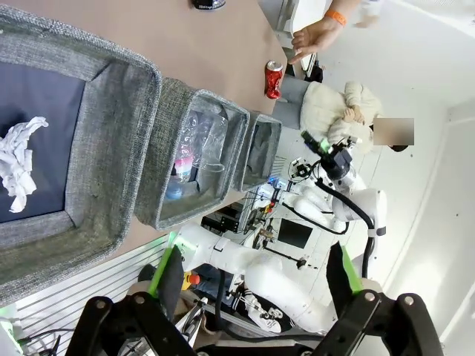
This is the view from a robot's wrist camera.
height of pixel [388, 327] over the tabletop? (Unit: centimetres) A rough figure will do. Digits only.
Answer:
32
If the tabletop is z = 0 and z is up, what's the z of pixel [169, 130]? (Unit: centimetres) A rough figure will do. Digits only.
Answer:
7
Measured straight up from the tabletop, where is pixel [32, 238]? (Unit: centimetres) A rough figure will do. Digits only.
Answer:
0
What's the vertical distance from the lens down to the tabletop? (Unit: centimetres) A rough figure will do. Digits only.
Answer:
27
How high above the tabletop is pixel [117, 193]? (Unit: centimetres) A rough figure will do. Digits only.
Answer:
6
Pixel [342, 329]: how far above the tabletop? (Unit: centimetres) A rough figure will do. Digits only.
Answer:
30
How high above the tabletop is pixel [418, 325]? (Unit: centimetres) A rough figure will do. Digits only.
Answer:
32
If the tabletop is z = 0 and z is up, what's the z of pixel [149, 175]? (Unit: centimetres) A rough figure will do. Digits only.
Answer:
5
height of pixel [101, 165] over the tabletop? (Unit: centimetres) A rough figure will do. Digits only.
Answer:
2
